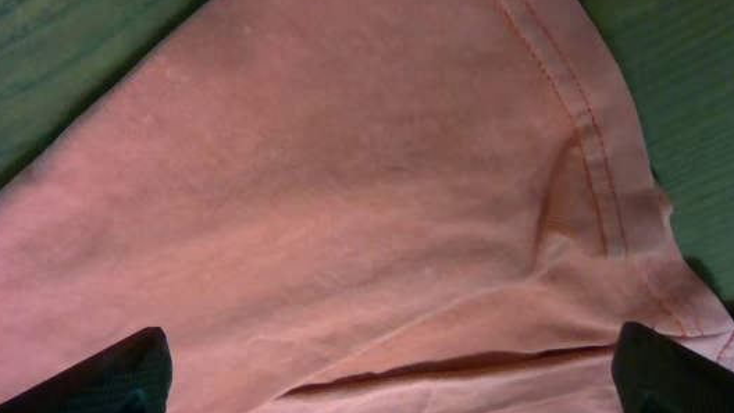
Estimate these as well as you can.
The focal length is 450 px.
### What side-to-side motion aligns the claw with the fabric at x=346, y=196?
left: 0.015 m

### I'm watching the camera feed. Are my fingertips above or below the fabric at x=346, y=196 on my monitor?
below

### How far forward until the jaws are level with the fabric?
0.078 m

